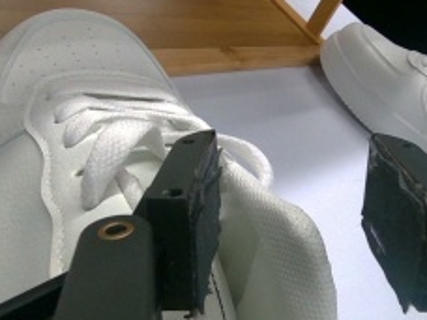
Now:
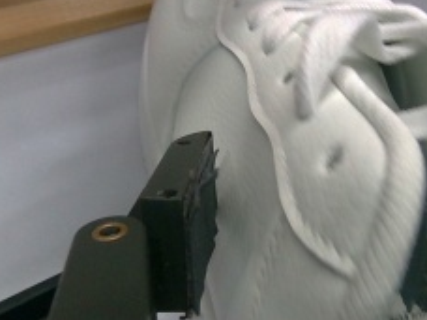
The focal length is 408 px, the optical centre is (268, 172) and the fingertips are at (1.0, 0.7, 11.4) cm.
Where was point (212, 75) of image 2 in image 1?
[13, 159]
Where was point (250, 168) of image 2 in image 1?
[31, 248]
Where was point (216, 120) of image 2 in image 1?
[9, 201]
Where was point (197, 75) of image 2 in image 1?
out of view
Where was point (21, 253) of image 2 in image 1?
out of view
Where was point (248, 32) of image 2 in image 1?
[53, 125]
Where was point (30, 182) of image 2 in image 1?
out of view
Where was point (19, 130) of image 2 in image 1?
out of view
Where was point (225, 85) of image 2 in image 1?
[23, 169]
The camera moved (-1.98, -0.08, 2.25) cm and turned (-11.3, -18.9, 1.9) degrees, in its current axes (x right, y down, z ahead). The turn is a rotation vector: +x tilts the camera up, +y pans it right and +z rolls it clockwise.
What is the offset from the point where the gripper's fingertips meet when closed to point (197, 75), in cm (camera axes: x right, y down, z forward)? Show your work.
In image 1: out of view, so can't triangulate
Depth ≈ 12.8 cm
Right of the camera = (x - centre x) · depth / focal length = (197 - 268) · 12.8 / 408 = -2.2 cm
Down from the camera = (y - centre y) · depth / focal length = (75 - 172) · 12.8 / 408 = -3.0 cm
Offset = (right, down, depth) - fingertips = (-2.2, -3.0, 12.8) - (1.0, 0.7, 11.4) = (-3.2, -3.7, 1.4) cm
Between the fingers? no
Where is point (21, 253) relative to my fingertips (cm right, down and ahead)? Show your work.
In image 1: out of view, so can't triangulate
Depth ≈ 14.5 cm
Right of the camera = (x - centre x) · depth / focal length = (21 - 268) · 14.5 / 408 = -8.8 cm
Down from the camera = (y - centre y) · depth / focal length = (253 - 172) · 14.5 / 408 = 2.9 cm
Offset = (right, down, depth) - fingertips = (-8.8, 2.9, 14.5) - (1.0, 0.7, 11.4) = (-9.8, 2.2, 3.1) cm
Between the fingers? no
